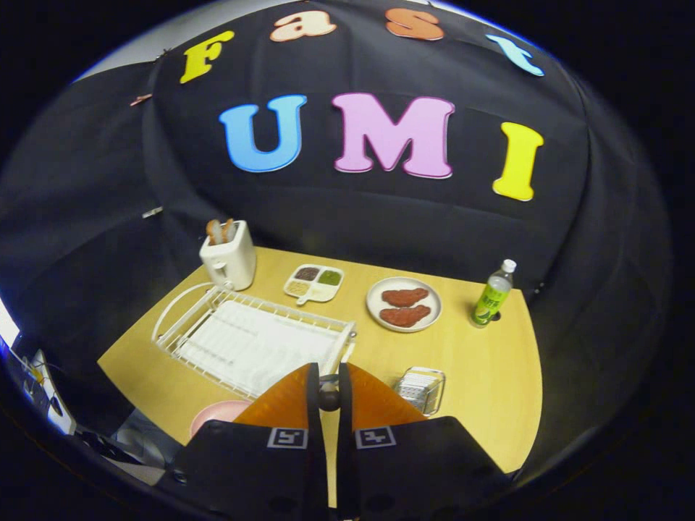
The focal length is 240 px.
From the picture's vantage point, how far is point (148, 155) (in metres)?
0.65

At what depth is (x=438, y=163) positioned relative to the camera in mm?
596

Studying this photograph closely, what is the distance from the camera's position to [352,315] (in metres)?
0.57

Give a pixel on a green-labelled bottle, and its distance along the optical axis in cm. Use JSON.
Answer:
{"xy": [491, 293], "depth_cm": 46.1}

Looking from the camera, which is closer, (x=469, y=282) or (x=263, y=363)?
(x=263, y=363)

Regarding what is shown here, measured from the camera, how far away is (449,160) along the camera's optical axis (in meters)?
0.58

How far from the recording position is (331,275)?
0.69 metres

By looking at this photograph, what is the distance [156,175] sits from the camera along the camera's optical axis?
722 millimetres

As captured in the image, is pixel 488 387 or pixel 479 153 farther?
pixel 479 153

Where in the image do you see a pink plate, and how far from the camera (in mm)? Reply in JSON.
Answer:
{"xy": [217, 416], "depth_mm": 295}

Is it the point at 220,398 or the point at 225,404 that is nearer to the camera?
the point at 225,404

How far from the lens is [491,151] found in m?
0.53

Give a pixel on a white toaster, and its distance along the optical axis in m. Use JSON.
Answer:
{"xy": [230, 258], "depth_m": 0.556}

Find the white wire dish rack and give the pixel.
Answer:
[253,337]

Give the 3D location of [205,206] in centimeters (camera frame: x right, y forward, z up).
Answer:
(-58.9, 84.3, 26.7)

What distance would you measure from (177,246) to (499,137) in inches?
52.59

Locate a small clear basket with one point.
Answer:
(420, 389)

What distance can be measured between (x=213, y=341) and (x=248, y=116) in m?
0.77

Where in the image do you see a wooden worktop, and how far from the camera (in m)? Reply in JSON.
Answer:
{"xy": [486, 362], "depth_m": 0.430}

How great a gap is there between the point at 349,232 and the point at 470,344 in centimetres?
54.3

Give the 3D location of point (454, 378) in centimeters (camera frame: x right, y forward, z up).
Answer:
(23.1, 40.5, -28.1)

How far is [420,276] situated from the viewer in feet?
2.31

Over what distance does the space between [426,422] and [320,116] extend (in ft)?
2.47
